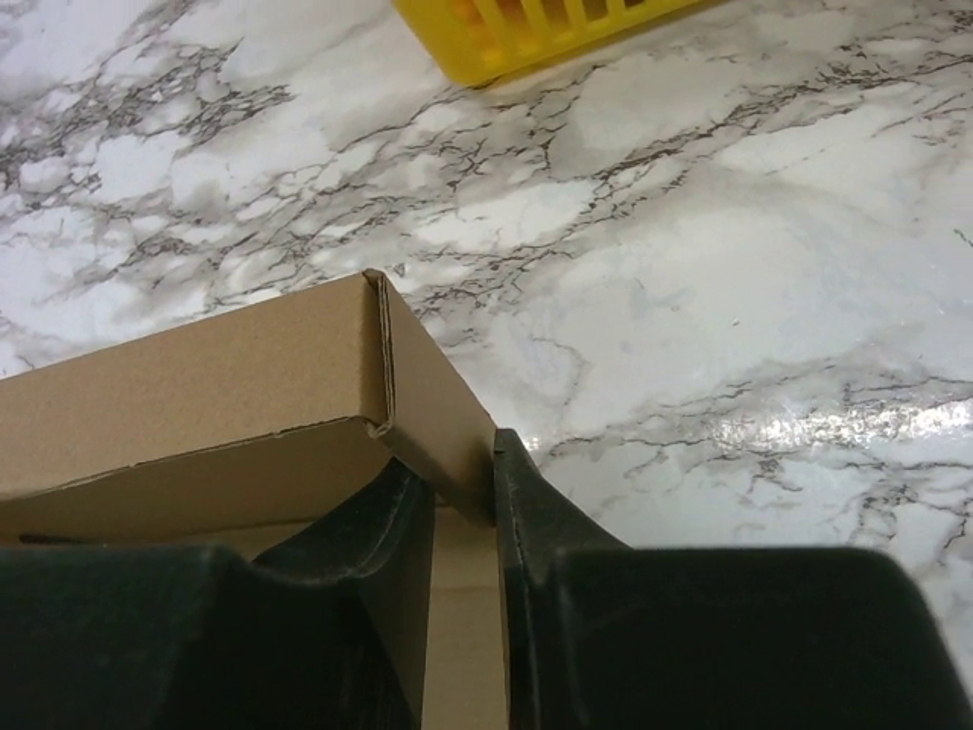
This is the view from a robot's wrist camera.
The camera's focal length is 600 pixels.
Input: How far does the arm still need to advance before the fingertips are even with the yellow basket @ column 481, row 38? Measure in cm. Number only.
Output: 16.1
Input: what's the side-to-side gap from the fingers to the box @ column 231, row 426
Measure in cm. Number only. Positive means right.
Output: -4.1
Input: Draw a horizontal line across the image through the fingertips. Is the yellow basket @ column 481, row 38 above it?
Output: yes
